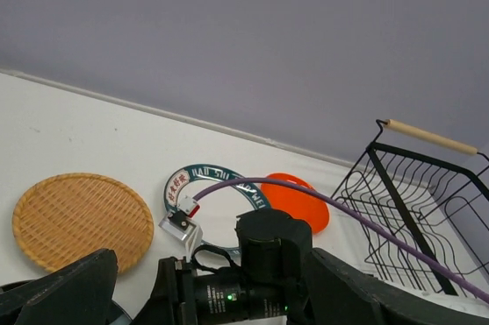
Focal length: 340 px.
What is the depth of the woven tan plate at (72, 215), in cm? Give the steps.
True size ~ 17.5 cm
Opposite edges: (12, 221), (153, 224)
Apparent size = sqrt((153 - 12)**2 + (224 - 221)**2) = 141 px
Distance from the camera = focal length * true size / apparent size = 340 * 17.5 / 141 = 42.2 cm
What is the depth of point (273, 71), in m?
0.69
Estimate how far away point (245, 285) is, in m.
0.33
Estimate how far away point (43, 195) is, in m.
0.46
